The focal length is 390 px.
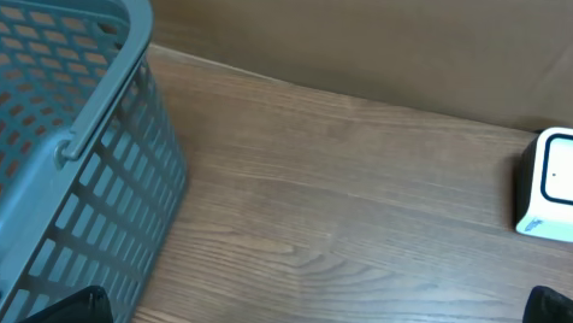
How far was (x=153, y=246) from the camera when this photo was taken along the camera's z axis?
0.479 meters

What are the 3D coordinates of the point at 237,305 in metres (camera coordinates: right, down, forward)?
(-0.060, 0.179, 0.487)

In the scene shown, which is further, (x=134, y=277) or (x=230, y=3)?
(x=230, y=3)

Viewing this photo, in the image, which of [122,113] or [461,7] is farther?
[461,7]

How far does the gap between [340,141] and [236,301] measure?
10.48 inches

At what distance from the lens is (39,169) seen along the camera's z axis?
56.9 centimetres

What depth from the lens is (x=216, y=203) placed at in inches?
21.82

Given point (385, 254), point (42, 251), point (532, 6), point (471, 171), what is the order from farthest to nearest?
point (471, 171), point (385, 254), point (532, 6), point (42, 251)

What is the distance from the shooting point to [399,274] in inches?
19.07

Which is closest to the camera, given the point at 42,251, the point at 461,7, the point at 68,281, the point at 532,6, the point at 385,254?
the point at 42,251

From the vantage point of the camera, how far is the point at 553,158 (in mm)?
450

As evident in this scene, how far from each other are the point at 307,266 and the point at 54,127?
410 mm

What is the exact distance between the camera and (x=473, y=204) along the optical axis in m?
0.517

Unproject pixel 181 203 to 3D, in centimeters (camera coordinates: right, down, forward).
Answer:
(-14.4, 5.8, 54.9)

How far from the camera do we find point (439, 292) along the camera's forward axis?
1.540ft

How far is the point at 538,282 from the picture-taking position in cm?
46.2

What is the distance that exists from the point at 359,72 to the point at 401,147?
0.419ft

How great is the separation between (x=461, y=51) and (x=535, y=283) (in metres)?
0.305

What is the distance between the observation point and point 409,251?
0.496 m

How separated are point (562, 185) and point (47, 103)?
670 millimetres

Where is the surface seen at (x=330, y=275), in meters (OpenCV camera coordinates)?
(0.056, 0.145, 0.492)

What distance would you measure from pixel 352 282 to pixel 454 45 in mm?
325

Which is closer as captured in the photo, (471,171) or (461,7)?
(461,7)
